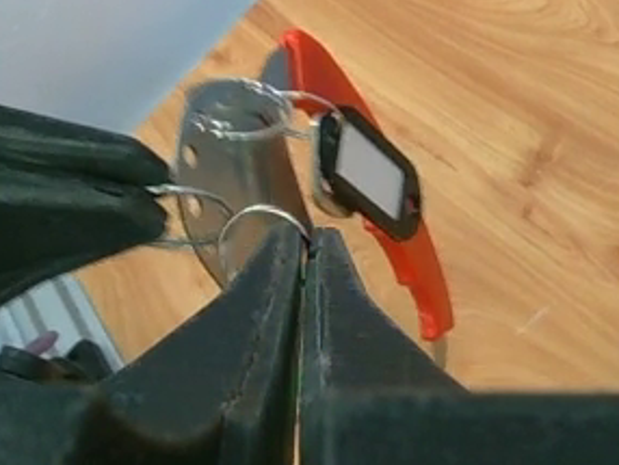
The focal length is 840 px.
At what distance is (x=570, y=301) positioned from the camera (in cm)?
45.3

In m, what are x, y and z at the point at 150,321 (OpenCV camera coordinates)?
(-0.113, 0.062, 0.616)

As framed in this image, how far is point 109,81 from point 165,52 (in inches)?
2.25

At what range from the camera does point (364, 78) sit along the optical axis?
1.983 ft

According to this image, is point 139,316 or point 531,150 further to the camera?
point 139,316

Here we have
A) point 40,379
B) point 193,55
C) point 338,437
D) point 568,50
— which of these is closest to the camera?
point 338,437

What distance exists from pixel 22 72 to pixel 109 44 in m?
0.077

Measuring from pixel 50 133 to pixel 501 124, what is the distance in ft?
1.384

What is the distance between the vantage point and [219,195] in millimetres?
165

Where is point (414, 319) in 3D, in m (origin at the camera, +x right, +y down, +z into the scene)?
(0.062, 0.049, 0.500)

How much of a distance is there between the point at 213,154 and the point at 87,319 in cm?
51.0

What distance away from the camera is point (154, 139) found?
70.7 cm

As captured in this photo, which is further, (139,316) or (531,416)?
(139,316)

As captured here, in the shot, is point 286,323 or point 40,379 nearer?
point 286,323

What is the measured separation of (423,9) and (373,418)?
599mm

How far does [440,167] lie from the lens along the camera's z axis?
21.09 inches

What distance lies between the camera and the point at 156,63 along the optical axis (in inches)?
30.33

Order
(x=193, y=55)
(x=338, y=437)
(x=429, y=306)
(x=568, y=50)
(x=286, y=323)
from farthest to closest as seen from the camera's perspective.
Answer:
1. (x=193, y=55)
2. (x=568, y=50)
3. (x=429, y=306)
4. (x=286, y=323)
5. (x=338, y=437)

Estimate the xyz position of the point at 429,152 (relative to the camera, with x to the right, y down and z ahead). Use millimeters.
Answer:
(78, -53, 545)

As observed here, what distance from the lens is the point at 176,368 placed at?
8.7cm

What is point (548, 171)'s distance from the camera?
49.3 cm

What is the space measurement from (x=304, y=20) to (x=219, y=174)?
52.8 cm

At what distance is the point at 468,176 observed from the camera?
0.521 m
